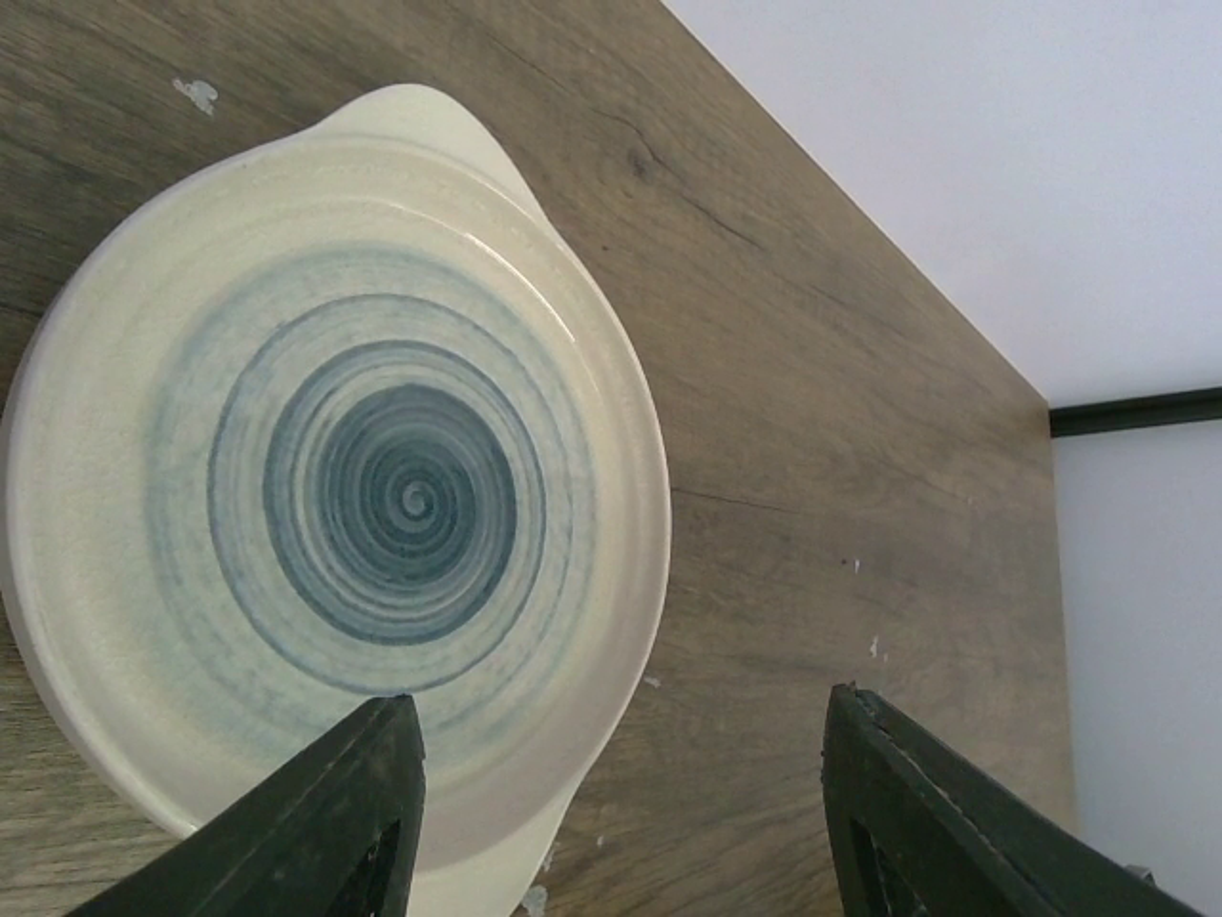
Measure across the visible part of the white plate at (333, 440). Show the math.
Physical size: about 18.5 cm
Opposite edges: (164, 824), (520, 176)
Size in pixels = sqrt((520 - 164)^2 + (824 - 176)^2) = 739 px
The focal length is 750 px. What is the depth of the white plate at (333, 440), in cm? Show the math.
Depth = focal length * physical size / size in pixels = 750 * 18.5 / 739 = 18.8 cm
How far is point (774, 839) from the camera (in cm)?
34.2
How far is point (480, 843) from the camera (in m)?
0.192
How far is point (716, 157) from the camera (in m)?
0.369
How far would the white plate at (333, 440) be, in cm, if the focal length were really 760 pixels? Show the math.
Depth = focal length * physical size / size in pixels = 760 * 18.5 / 739 = 19.0 cm
